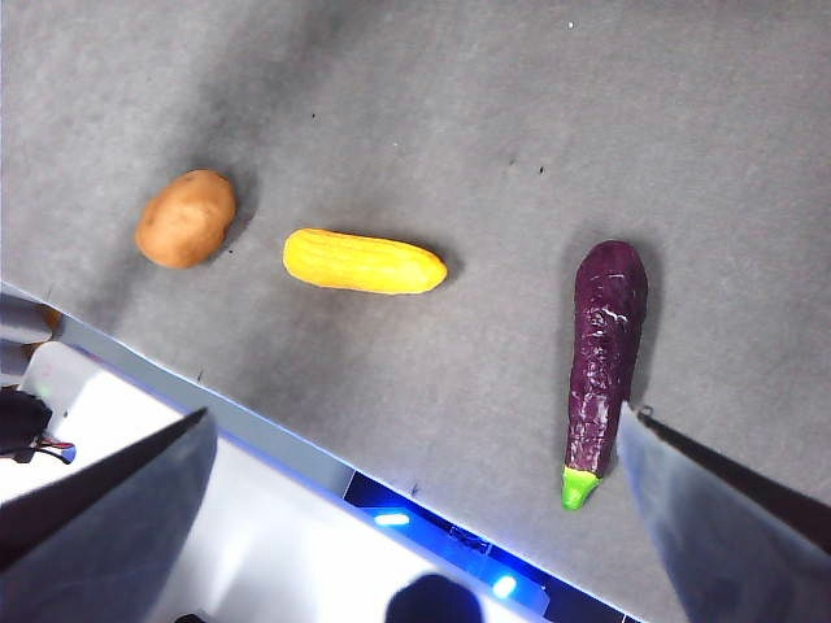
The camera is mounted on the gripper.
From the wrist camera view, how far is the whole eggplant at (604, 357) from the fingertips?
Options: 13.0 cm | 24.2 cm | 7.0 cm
24.2 cm
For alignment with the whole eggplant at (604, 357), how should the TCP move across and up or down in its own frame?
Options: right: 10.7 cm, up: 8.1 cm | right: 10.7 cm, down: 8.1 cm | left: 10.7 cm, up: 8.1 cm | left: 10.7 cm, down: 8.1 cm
right: 10.7 cm, down: 8.1 cm
